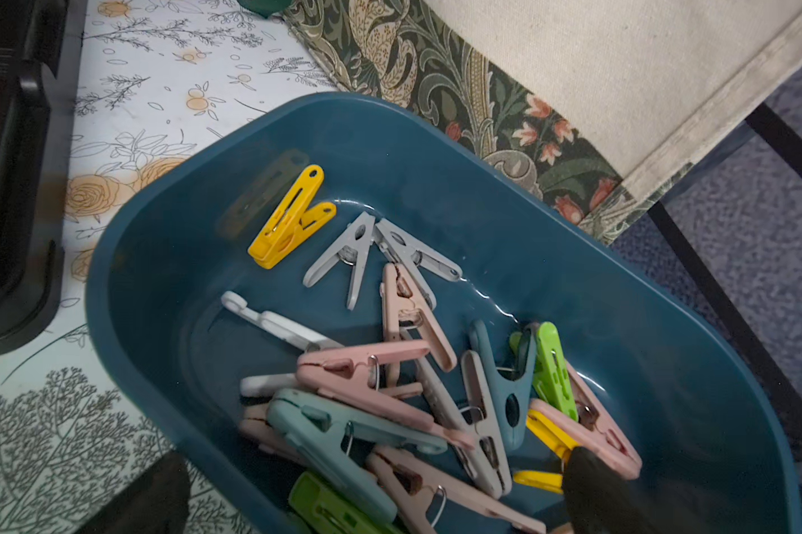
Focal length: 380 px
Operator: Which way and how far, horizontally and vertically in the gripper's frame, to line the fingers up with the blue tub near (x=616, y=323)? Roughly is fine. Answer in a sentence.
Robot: In the end effector's frame, pointing the fingers straight at the blue tub near (x=616, y=323) calls for a shift of 12 cm to the right and 2 cm down.
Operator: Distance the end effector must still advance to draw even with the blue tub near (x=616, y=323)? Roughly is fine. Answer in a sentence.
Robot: The forward offset of the blue tub near (x=616, y=323) from the gripper's fingertips along the gripper's axis is 9 cm.
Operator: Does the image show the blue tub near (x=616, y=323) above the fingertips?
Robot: Yes.
